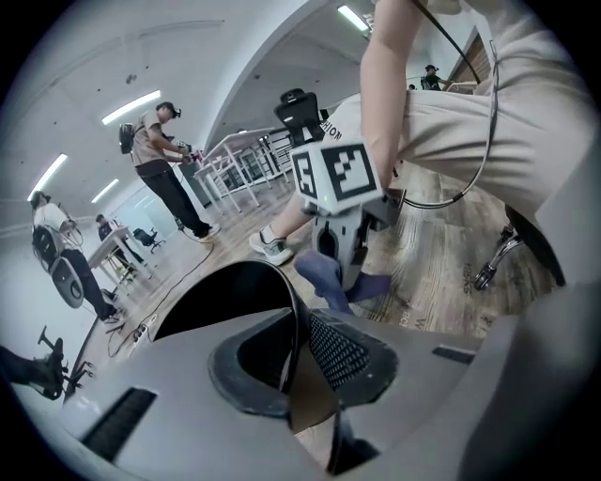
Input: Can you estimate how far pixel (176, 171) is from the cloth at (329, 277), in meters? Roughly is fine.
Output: Approximately 6.30 meters.
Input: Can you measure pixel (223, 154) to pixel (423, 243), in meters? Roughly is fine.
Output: Approximately 1.92 meters.
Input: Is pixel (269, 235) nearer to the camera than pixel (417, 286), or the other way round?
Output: Pixel (417, 286).
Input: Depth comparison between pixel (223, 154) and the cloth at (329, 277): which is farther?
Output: Pixel (223, 154).
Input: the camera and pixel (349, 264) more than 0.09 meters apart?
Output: Yep.
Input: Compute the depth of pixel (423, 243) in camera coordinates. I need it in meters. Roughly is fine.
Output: Approximately 0.38 meters.
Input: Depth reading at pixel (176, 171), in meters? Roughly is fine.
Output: Approximately 3.78 meters.
